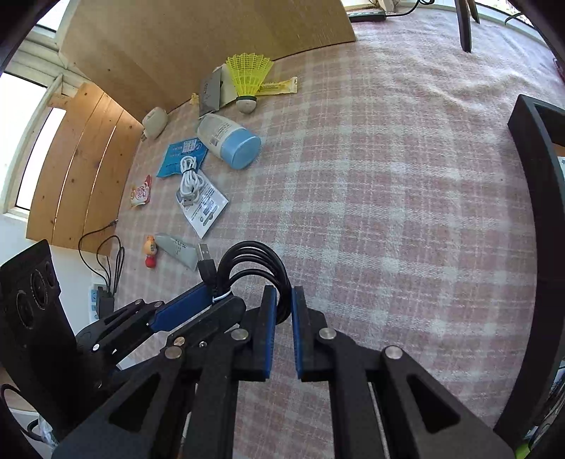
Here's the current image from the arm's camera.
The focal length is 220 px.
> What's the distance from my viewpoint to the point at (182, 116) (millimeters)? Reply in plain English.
From where the picture was taken, the point at (182, 116) is about 359 millimeters away.
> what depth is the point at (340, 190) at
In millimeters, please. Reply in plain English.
Relative to the camera, the point at (340, 190) sits at a depth of 176 millimeters.
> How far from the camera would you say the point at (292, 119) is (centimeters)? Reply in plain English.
Looking through the camera, the point at (292, 119) is about 21.6 centimeters away.
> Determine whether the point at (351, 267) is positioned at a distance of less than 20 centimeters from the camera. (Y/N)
Y.
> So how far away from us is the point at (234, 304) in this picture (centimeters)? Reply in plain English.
In this image, the depth of the point at (234, 304) is roughly 12.9 centimeters.
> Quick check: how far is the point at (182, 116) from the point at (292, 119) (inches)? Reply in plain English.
The actual distance between the point at (182, 116) and the point at (292, 119) is close to 11.1 inches.
